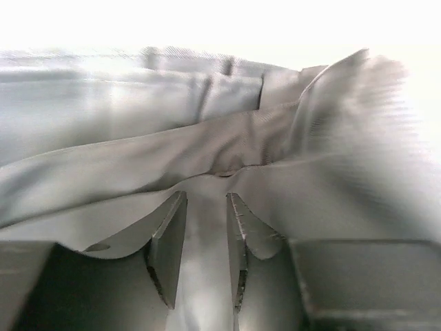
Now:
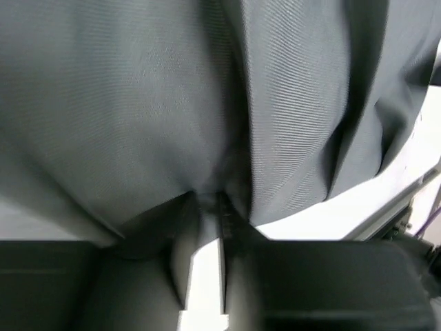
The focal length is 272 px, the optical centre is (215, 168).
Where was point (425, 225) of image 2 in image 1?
out of view
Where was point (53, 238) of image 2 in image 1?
out of view
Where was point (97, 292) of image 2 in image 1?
on the gripper
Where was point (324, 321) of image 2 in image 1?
on the gripper
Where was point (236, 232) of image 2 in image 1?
on the gripper
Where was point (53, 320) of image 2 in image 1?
on the gripper
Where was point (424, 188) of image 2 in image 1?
out of view
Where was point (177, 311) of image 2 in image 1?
on the gripper
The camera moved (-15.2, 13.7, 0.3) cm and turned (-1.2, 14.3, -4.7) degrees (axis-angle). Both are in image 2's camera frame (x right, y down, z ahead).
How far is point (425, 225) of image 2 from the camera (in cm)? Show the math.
Same point in image 1: out of view, so can't triangulate
Estimated depth ≈ 63.7 cm
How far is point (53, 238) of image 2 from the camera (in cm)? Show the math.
Same point in image 1: out of view, so can't triangulate
Estimated depth ≈ 11.2 cm
